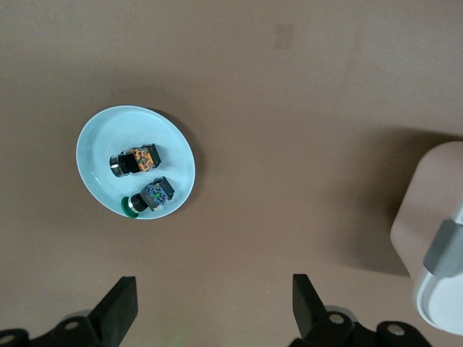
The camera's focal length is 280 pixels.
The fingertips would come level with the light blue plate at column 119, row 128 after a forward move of 11 inches.
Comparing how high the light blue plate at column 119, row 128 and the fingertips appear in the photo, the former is higher.
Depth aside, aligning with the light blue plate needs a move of 6 inches left and 4 inches up.
